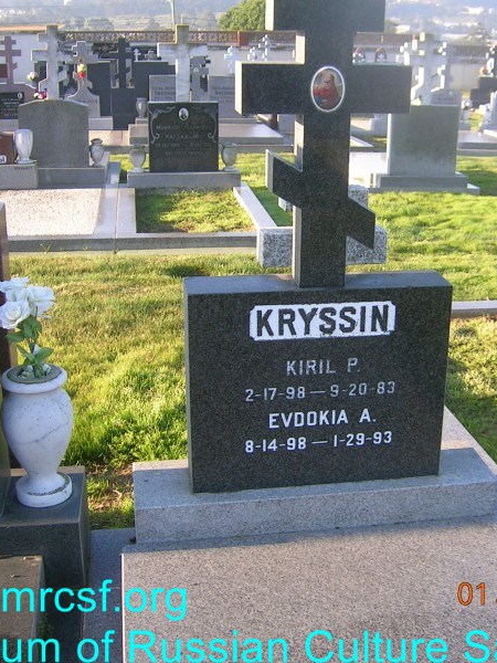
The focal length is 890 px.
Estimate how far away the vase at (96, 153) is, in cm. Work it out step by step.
Edges: (95, 138), (98, 165)
Actual span ≈ 28.2 cm
Span in pixels = √((98 − 95)² + (165 − 138)²) = 27 px
Depth = focal length × actual span ÷ span in pixels = 890 × 28.2 ÷ 27 = 929.6 cm
